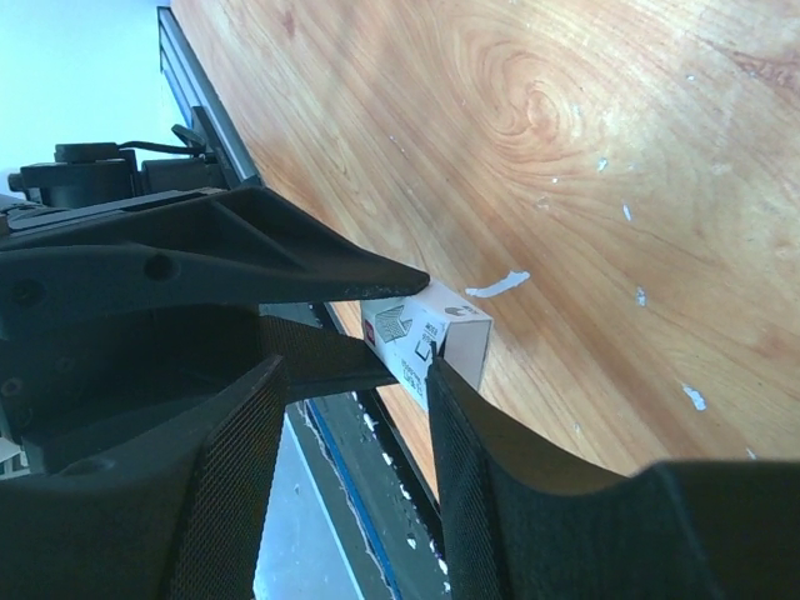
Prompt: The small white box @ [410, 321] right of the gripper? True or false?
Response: True

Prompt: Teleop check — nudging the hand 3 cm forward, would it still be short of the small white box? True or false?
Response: False

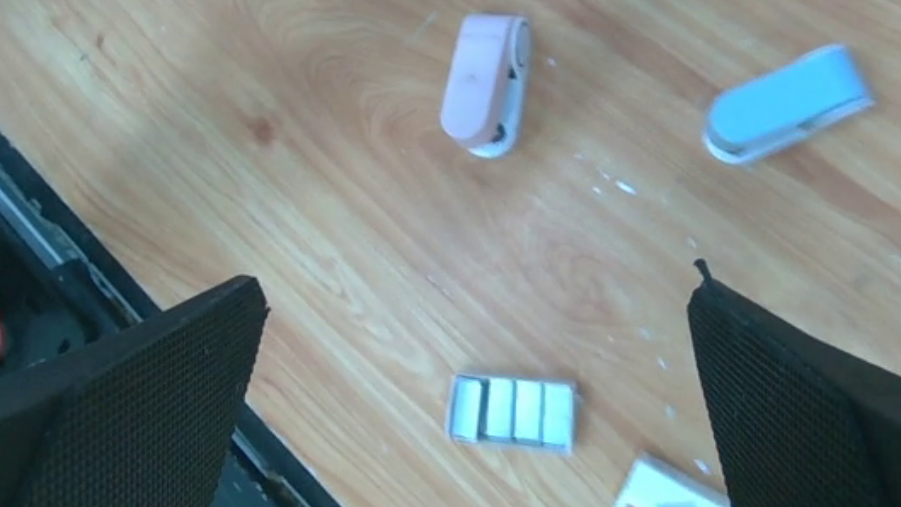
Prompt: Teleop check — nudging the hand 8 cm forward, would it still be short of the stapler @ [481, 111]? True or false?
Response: True

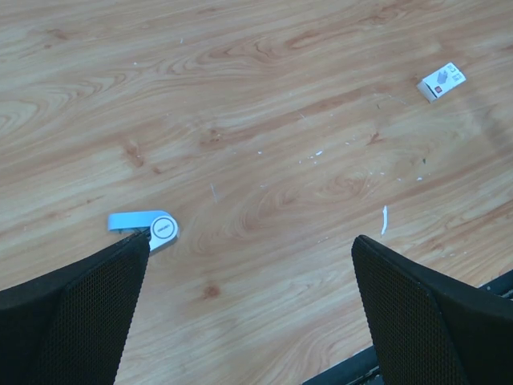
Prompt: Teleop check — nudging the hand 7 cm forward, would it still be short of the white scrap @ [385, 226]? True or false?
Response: True

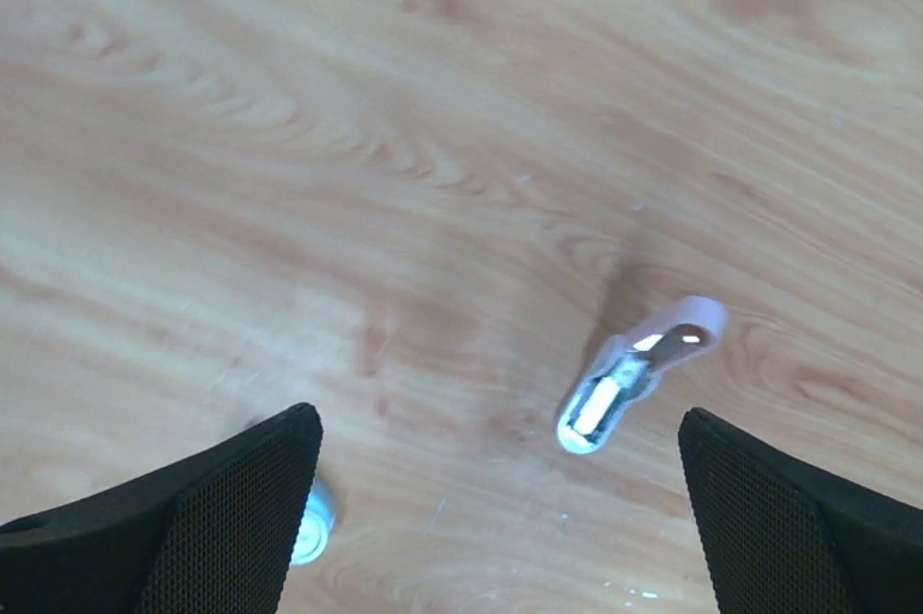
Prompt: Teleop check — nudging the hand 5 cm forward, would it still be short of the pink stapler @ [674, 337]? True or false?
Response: True

